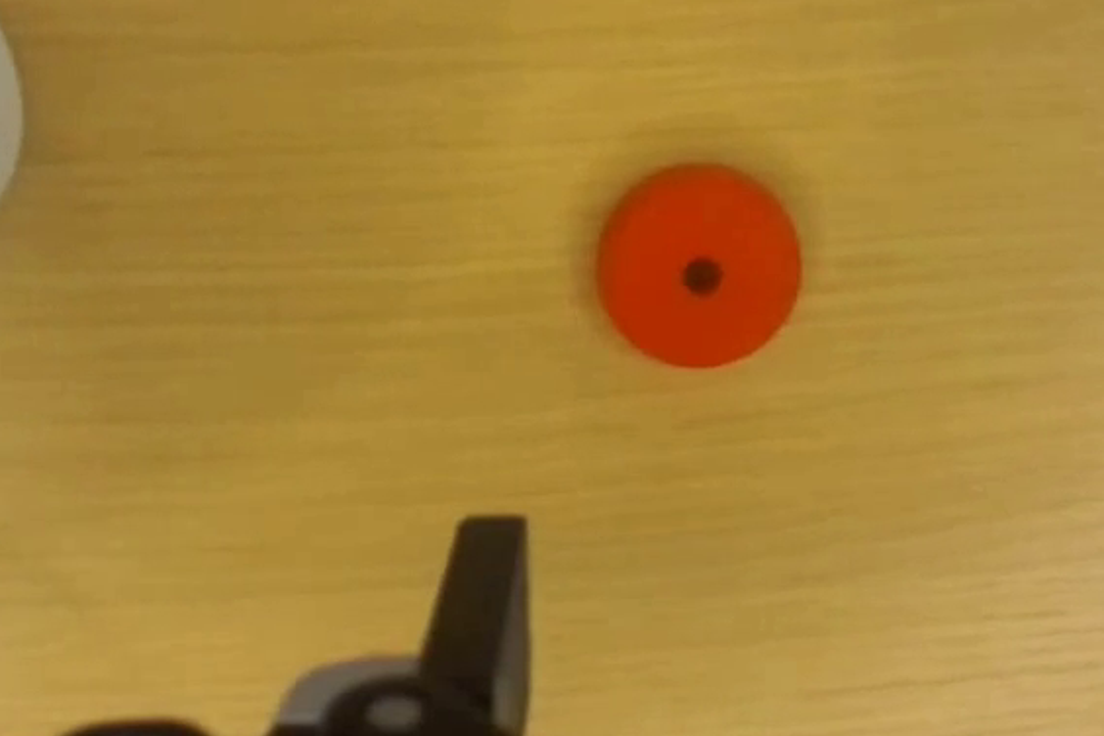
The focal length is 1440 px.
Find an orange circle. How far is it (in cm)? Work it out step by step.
Position in the image: (695, 249)
Edge pixels: (598, 266), (801, 266)
Size in the image = 801 - 598 = 203 px
Real size ≈ 3.7 cm
Distance from the camera = focal length × real size / size in the image = 1440 × 3.7 / 203 = 26.2 cm
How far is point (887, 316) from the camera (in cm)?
27.4
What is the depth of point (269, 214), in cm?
25.4
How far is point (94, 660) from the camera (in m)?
0.283
